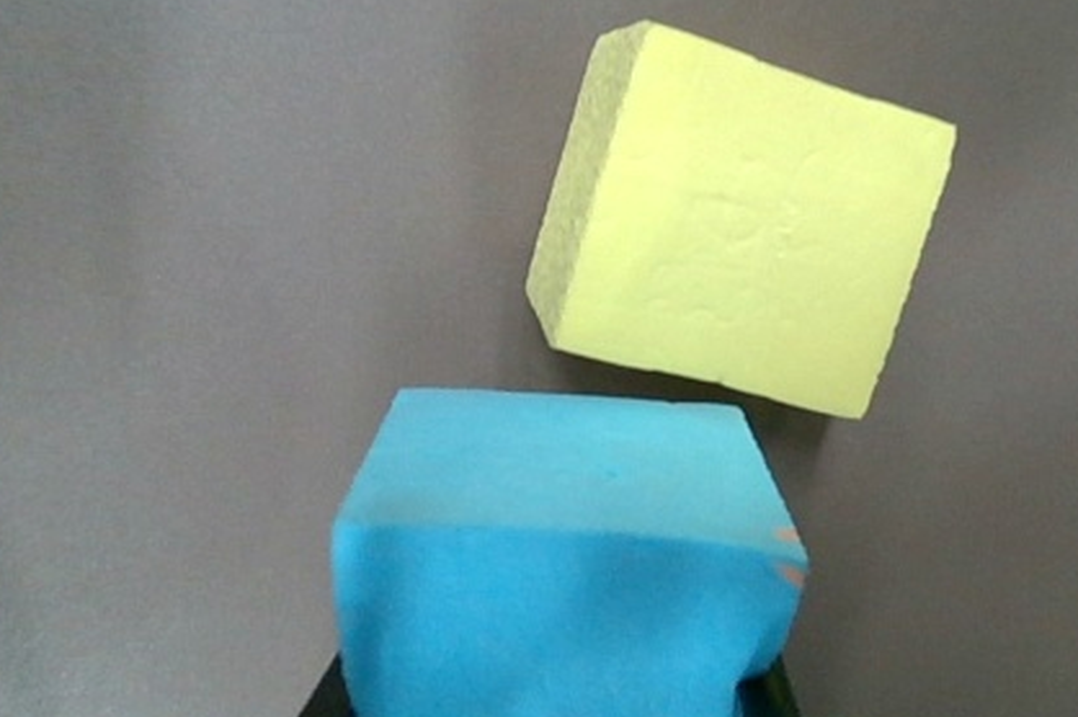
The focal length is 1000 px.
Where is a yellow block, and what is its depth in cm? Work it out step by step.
Location: (744, 220)
Edge pixels: (692, 379), (781, 71)
Span in the image = √((781 - 692)² + (379 - 71)²) = 321 px
Actual span ≈ 5.7 cm
Distance from the camera = focal length × actual span / span in the image = 1000 × 5.7 / 321 = 17.8 cm
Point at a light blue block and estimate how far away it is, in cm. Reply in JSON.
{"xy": [560, 560], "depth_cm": 12.3}
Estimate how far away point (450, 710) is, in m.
0.126
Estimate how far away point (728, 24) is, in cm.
22.8
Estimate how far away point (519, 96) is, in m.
0.224
